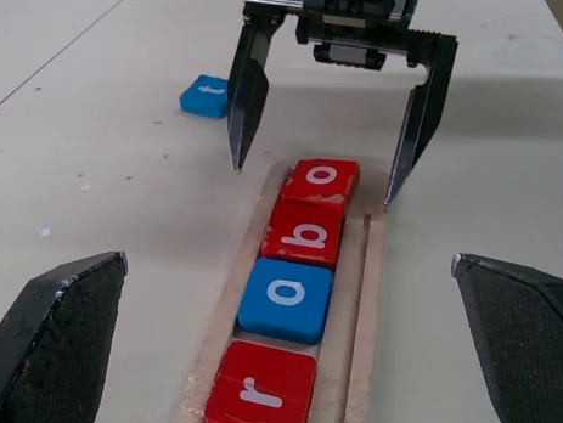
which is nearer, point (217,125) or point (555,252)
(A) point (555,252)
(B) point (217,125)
(A)
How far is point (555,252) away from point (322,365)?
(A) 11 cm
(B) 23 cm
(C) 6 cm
(A)
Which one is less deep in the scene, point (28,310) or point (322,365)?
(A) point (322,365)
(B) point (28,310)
(B)
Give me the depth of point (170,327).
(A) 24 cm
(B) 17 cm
(B)
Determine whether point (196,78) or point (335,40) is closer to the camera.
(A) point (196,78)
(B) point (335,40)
(B)
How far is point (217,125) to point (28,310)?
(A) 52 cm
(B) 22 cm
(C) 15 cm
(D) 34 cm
(B)
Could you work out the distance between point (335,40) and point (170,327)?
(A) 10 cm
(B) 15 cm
(B)
